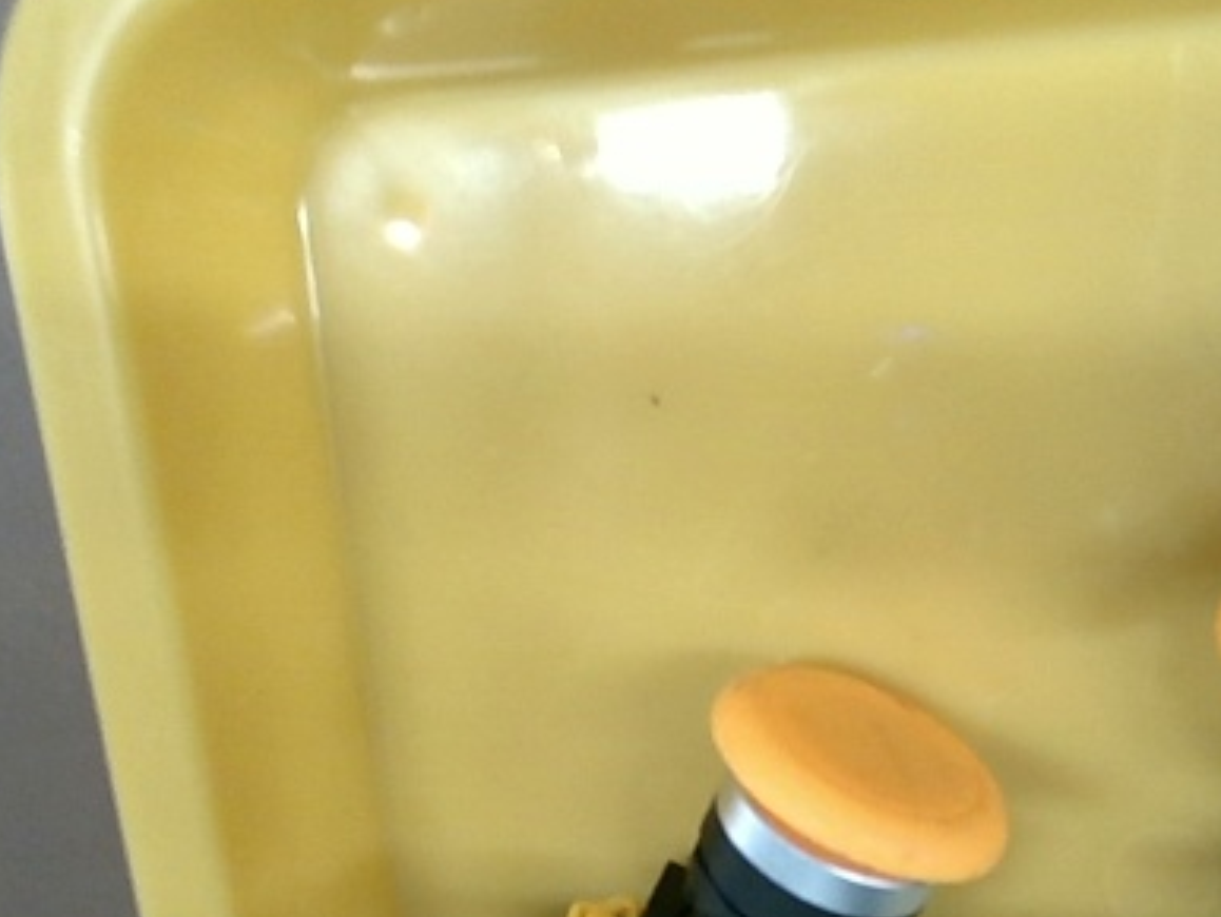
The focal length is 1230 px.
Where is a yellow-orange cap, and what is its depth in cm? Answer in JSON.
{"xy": [849, 766], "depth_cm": 14.6}
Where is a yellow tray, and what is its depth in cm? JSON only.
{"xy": [589, 286], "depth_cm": 16.1}
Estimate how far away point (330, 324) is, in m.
0.168
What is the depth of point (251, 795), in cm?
16.8
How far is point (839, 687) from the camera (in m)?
0.164
